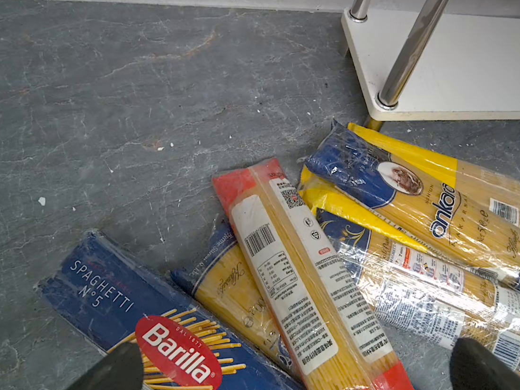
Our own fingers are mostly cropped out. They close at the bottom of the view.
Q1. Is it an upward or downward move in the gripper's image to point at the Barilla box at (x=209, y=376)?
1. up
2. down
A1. 2. down

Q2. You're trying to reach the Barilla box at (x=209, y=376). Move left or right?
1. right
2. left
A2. 2. left

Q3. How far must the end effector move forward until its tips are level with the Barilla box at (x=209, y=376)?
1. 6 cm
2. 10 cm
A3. 2. 10 cm

